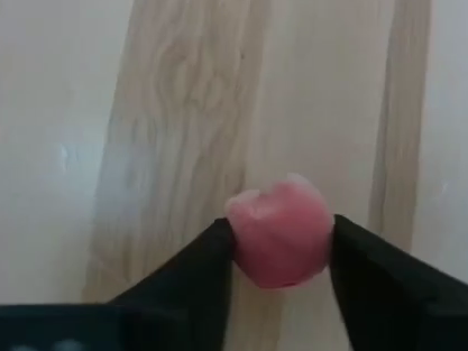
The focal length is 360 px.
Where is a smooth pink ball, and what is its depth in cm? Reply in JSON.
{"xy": [280, 216], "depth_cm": 9.7}
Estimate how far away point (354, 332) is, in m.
0.09
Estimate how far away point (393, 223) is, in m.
0.12
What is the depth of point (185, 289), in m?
0.06
